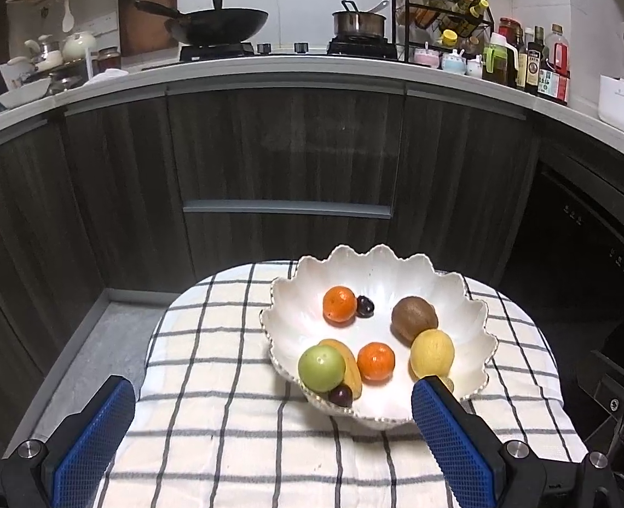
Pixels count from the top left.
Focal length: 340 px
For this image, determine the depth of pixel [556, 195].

68.1 centimetres.

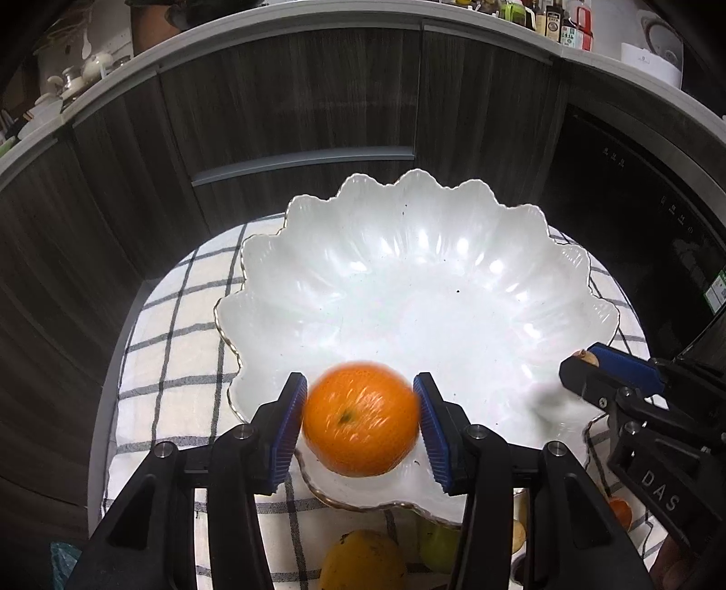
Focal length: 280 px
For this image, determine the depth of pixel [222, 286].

26.3 centimetres.

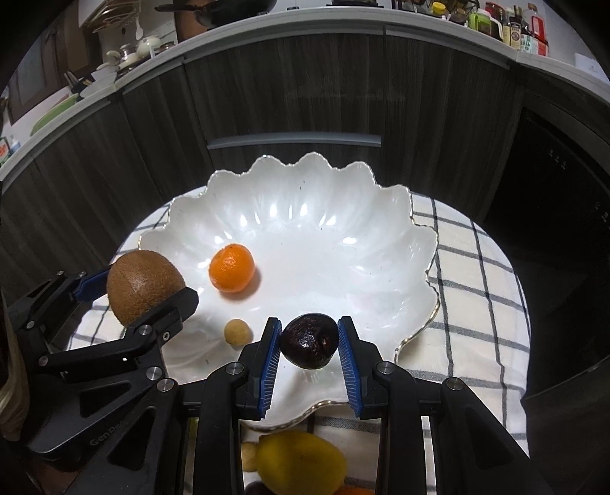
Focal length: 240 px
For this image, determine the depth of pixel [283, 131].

64.4 centimetres.

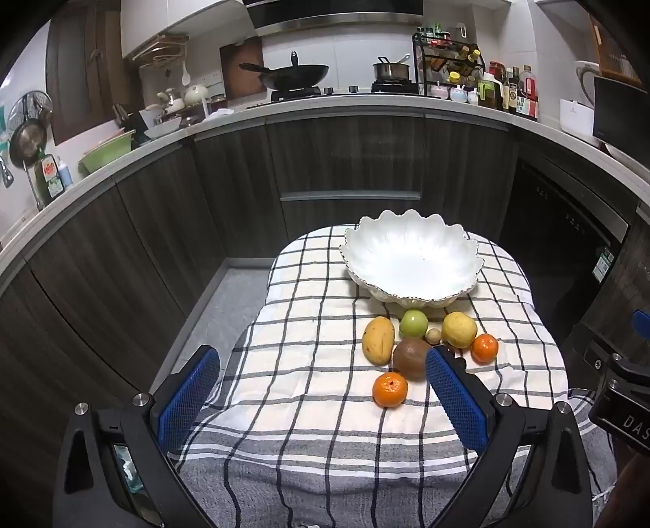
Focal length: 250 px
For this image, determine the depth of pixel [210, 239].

116.2 centimetres.

